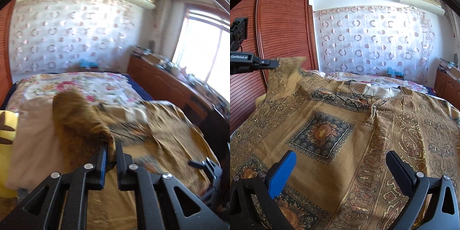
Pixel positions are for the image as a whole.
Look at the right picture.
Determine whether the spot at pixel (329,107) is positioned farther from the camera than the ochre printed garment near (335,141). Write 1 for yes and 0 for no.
1
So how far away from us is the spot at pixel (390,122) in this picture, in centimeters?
20.3
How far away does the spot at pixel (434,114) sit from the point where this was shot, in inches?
8.5
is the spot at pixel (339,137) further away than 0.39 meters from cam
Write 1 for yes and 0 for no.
0
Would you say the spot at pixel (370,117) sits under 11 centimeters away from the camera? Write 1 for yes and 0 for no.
0
